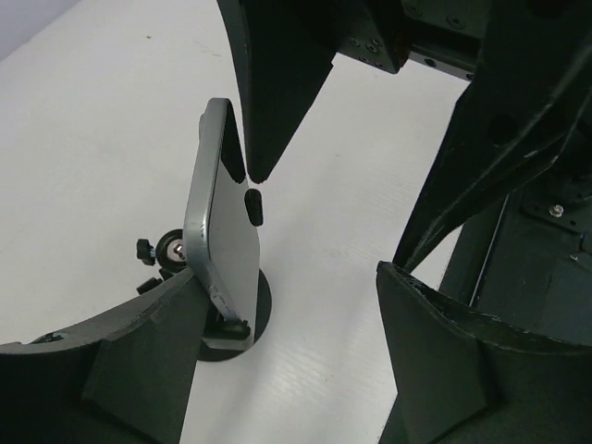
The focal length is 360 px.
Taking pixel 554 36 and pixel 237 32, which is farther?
pixel 237 32

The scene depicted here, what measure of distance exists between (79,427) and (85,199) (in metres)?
0.430

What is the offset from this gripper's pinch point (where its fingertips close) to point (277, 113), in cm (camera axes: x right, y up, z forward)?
(-0.8, 7.2, 2.6)

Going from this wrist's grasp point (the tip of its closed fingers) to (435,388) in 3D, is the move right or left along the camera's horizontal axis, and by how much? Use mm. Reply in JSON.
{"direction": "right", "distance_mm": 36}

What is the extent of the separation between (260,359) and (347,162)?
0.823ft

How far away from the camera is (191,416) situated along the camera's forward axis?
329 millimetres

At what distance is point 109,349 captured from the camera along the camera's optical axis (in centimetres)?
7.1

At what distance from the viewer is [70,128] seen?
0.481m

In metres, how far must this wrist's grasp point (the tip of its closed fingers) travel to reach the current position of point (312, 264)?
0.245

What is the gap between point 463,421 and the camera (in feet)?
0.244

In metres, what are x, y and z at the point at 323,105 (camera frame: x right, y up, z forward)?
(0.034, 0.165, 0.492)

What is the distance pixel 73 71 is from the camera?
52.8cm

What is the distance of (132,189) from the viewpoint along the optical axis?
0.438 m

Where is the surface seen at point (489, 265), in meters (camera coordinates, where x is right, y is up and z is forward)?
(0.206, -0.041, 0.388)

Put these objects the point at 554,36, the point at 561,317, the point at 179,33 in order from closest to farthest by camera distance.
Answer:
the point at 554,36, the point at 561,317, the point at 179,33

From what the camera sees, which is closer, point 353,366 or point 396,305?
point 396,305

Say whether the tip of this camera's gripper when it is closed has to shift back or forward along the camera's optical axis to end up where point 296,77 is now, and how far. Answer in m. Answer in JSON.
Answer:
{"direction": "forward", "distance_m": 0.021}

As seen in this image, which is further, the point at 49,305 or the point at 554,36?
the point at 49,305

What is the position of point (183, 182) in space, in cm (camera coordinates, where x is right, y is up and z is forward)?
(-13.9, 5.5, 44.0)

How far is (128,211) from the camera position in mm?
424

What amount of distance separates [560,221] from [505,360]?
16.94 inches

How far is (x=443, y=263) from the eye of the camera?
0.394 meters

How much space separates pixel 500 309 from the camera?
0.366 m

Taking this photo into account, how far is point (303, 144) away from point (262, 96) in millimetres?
306

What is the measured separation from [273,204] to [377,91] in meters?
0.229

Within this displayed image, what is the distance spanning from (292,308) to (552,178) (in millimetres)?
336

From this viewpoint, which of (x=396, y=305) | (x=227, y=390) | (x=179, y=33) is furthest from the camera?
(x=179, y=33)
